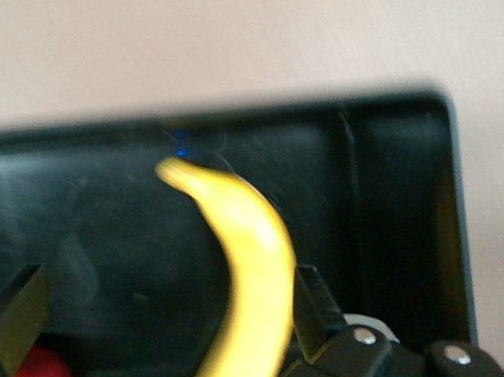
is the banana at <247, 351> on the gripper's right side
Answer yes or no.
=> yes
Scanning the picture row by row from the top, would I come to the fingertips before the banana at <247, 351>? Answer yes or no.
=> yes
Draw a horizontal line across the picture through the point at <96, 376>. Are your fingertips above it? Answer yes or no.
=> yes
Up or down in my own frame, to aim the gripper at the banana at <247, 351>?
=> down
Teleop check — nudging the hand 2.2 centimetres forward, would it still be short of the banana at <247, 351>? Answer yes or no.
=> yes
